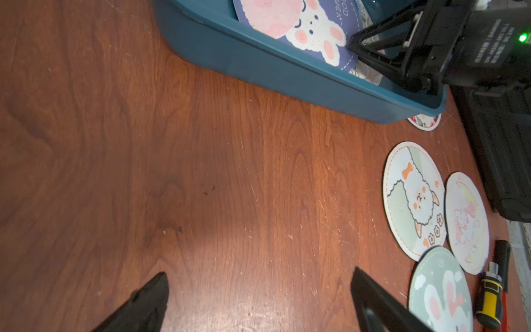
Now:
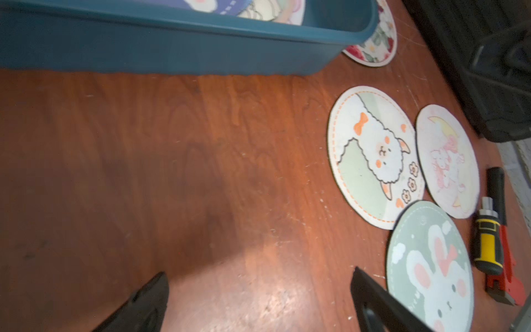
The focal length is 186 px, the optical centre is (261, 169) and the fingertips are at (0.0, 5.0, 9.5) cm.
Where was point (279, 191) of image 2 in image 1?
[346, 202]
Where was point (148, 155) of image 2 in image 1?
[275, 150]
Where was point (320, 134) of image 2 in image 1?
[379, 169]
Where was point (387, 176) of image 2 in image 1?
[420, 218]
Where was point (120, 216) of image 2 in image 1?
[255, 185]
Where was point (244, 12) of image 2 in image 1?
[350, 70]
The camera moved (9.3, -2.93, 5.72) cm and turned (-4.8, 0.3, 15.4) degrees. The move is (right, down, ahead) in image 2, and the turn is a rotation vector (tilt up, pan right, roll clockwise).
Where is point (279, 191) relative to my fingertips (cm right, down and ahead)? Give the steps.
In image 1: (346, 202)
Lens distortion: small
With the camera's turn undone = (346, 202) rotated by (4.8, -0.3, -15.4) degrees = (348, 163)
Shift in x = 348 - 279 = 69 px
Pixels from centre = 348 - 261 = 87 px
Depth = (focal length * move right - pixels from centre * move ahead) / shift = (186 * 9.3 - 87 * 5.72) / 69 = (1729.8 - 497.64) / 69 = 1232.16 / 69 = 17.9 cm
Right of the camera ≈ 1.7 cm
Down from the camera ≈ 1.9 cm
Offset = (right, down, depth) - fingertips = (1.7, 1.9, 17.9) - (0.0, 5.0, 9.5) = (1.7, -3.1, 8.4) cm
Between the fingers? no
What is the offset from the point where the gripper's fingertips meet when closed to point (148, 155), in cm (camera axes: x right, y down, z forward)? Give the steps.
In image 1: (275, 150)
Lens distortion: small
With the camera's turn undone = (275, 150) rotated by (4.8, -0.3, -15.4) degrees = (266, 131)
Shift in x = 266 - 148 = 118 px
Pixels from centre = 266 - 261 = 5 px
Depth = (focal length * move right - pixels from centre * move ahead) / shift = (186 * 9.3 - 5 * 5.72) / 118 = (1729.8 - 28.6) / 118 = 1701.2 / 118 = 14.4 cm
Right of the camera = (x - centre x) * depth / focal length = (148 - 261) * 14.4 / 186 = -8.7 cm
Down from the camera = (y - centre y) * depth / focal length = (155 - 169) * 14.4 / 186 = -1.1 cm
Offset = (right, down, depth) - fingertips = (-8.7, -1.1, 14.4) - (0.0, 5.0, 9.5) = (-8.7, -6.1, 4.9) cm
Between the fingers? no
